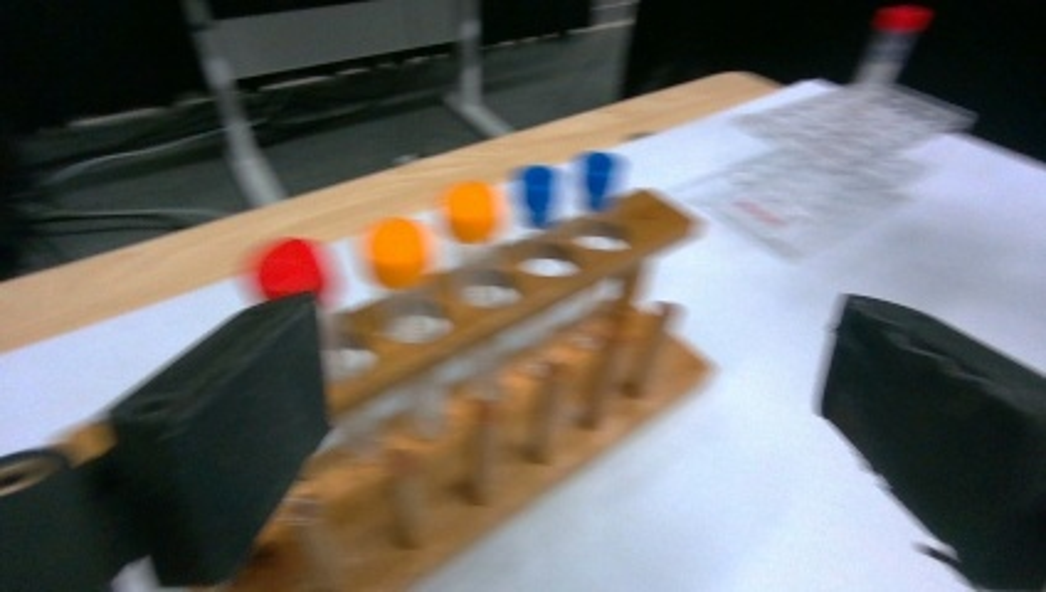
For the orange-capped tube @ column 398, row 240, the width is 0.018 m.
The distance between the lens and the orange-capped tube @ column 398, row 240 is 0.156 m.
